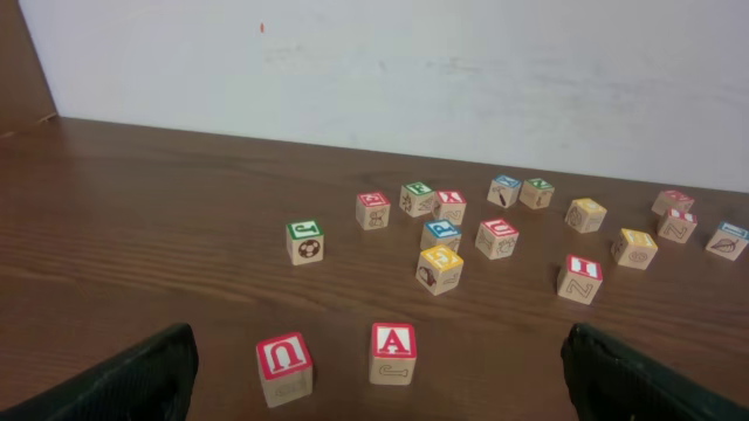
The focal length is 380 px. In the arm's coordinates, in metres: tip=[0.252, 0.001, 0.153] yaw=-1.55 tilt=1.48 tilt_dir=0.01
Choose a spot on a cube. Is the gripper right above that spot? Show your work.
Cube: at (440, 263)
Where the gripper would land: below the picture
Offset right in the picture ≈ 0.071 m
Offset up in the picture ≈ 0.204 m
Picture right, in the arm's axes = (cos(yaw), sin(yaw)) = (cos(-1.55), sin(-1.55)) = (0.021, -1.000)
Picture up, in the arm's axes = (-sin(yaw), cos(yaw)) = (1.000, 0.021)
Move = offset right × picture right + offset up × picture up = 0.071 × (0.021, -1.000) + 0.204 × (1.000, 0.021) = (0.205, -0.067) m
New position = tip + move = (0.252, 0.001) + (0.205, -0.067) = (0.457, -0.066) m
Length of the move = √(0.205² + (-0.067)²) = 0.216 m
Lined up (within 0.02 m)? 0.216 ≥ 0.02, so no
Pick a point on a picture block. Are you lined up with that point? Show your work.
Picture block: at (306, 237)
Where the gripper would land: below the picture
Offset right in the picture ≈ -0.053 m
Offset up in the picture ≈ 0.226 m
Picture right, in the arm's axes = (cos(yaw), sin(yaw)) = (cos(-1.55), sin(-1.55)) = (0.021, -1.000)
Picture up, in the arm's axes = (-sin(yaw), cos(yaw)) = (1.000, 0.021)
Move = offset right × picture right + offset up × picture up = -0.053 × (0.021, -1.000) + 0.226 × (1.000, 0.021) = (0.225, 0.058) m
New position = tip + move = (0.252, 0.001) + (0.225, 0.058) = (0.477, 0.059) m
Length of the move = √(0.225² + 0.058²) = 0.232 m
Lined up (within 0.02 m)? 0.232 ≥ 0.02, so no
